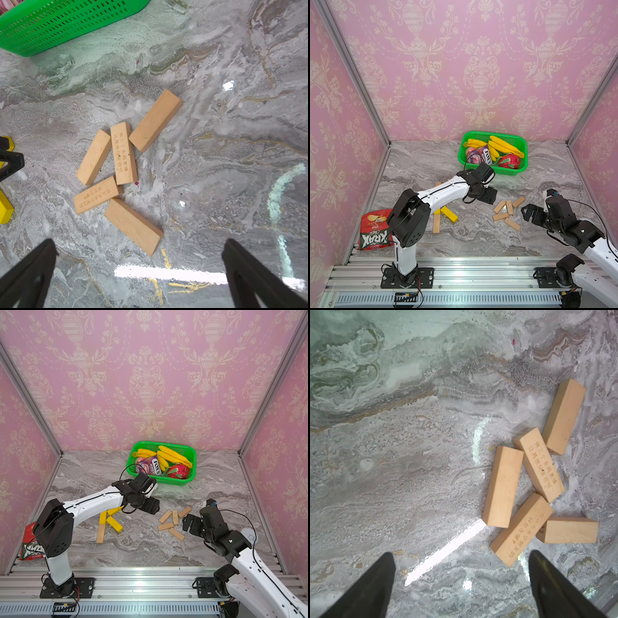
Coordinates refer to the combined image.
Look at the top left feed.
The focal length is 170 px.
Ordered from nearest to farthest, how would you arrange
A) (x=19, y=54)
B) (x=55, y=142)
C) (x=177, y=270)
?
(x=177, y=270), (x=55, y=142), (x=19, y=54)

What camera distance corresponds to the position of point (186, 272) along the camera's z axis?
194mm

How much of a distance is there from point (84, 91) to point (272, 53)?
25.2 cm

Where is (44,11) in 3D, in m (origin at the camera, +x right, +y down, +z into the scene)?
(-0.151, -0.183, 0.219)

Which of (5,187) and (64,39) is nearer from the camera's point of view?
(64,39)

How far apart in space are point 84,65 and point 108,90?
0.074m

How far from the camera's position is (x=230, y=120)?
0.645 ft

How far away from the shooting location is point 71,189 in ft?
0.860

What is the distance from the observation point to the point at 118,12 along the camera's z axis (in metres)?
0.243

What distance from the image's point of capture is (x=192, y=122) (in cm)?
21.0

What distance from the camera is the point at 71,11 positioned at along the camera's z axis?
22.5cm

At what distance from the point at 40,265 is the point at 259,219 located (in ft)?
0.605

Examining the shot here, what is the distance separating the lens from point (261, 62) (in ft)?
0.633

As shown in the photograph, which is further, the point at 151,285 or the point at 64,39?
the point at 64,39

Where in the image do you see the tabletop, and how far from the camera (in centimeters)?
(264, 107), 18.8 centimeters

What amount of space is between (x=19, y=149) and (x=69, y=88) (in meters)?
0.159

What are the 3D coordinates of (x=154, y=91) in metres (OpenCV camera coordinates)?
(0.000, -0.078, 0.232)

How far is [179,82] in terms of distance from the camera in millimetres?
221
